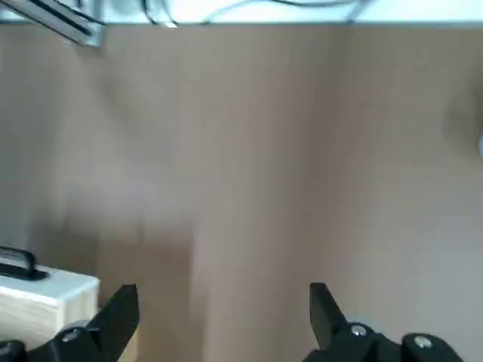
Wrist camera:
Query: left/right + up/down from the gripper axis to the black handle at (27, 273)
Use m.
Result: left: 0.305 m, then down: 0.108 m
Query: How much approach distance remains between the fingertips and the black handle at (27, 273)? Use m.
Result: 0.254 m
